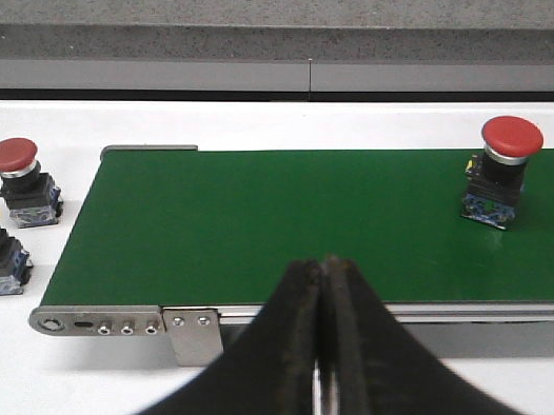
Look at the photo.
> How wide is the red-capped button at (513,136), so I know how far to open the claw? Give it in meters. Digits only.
0.040
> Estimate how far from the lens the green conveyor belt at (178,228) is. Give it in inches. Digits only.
13.9
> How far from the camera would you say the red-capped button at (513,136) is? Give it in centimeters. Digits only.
34.9
